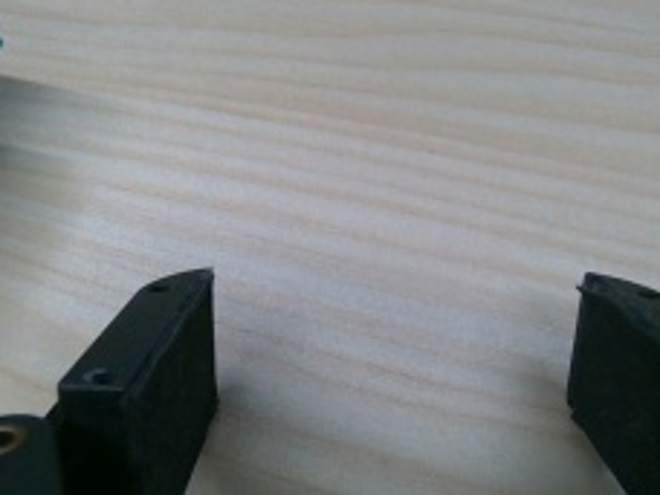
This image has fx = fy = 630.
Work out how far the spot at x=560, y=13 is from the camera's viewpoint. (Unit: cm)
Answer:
16.0 centimeters.
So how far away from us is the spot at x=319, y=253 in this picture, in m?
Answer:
0.121 meters.
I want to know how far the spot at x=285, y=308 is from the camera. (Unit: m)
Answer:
0.115 meters.
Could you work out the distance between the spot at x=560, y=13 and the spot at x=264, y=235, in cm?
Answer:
9.8 centimeters.
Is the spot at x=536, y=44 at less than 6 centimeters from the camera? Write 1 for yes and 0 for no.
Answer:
0
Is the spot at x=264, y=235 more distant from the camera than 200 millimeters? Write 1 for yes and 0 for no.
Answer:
0
